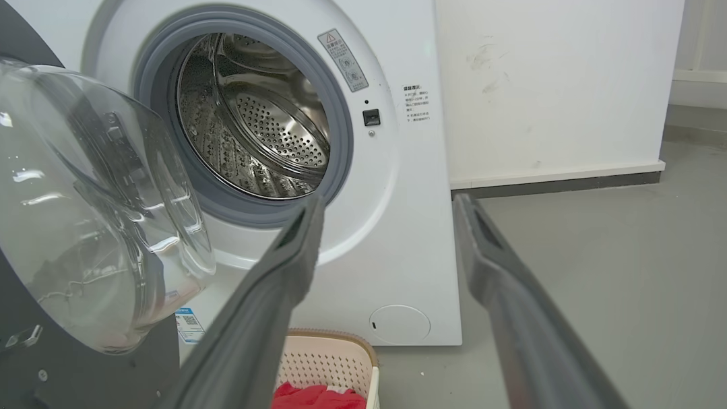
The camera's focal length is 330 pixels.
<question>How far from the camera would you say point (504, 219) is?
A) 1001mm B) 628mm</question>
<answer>A)</answer>
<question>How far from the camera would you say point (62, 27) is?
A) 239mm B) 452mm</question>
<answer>B)</answer>
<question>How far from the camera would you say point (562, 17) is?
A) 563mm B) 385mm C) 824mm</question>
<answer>C)</answer>
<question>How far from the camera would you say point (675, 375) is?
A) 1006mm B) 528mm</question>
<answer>B)</answer>
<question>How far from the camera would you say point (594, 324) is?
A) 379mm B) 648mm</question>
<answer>B)</answer>
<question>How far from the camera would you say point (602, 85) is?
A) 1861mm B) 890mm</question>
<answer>B)</answer>
